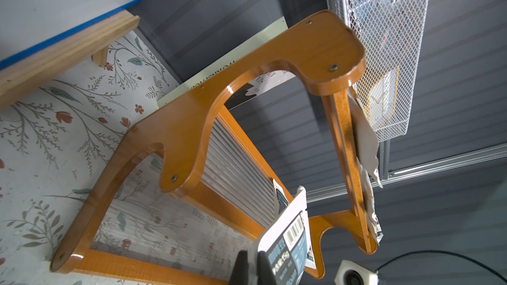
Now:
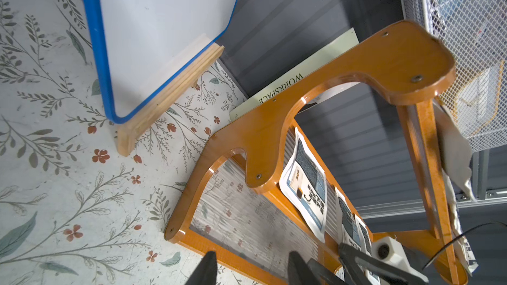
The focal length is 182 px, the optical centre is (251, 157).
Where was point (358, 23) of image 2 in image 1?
[291, 17]
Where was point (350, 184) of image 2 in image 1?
[289, 174]
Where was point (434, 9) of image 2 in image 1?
[351, 10]
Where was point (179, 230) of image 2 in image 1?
[73, 255]
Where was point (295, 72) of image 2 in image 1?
[229, 59]
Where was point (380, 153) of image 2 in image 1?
[314, 144]
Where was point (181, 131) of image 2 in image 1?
[82, 122]
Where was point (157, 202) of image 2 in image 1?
[37, 221]
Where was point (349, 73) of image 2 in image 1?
[275, 60]
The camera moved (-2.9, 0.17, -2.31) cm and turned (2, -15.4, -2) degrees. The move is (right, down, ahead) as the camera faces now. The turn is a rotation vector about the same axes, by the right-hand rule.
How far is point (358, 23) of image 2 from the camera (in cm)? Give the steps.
Same point in image 1: (291, 17)
Lens distortion: small, but non-square pixels can throw off triangulation
Depth ≈ 37.5 cm
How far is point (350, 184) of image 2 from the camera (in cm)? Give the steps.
Same point in image 1: (289, 174)
Lens distortion: small
Corrected for the turn = (289, 174) rotated by (-2, 15.4, 2) degrees = (344, 185)
Disparity in x = 344 - 350 = -6 px, too small to triangulate
Depth ≈ 73.3 cm
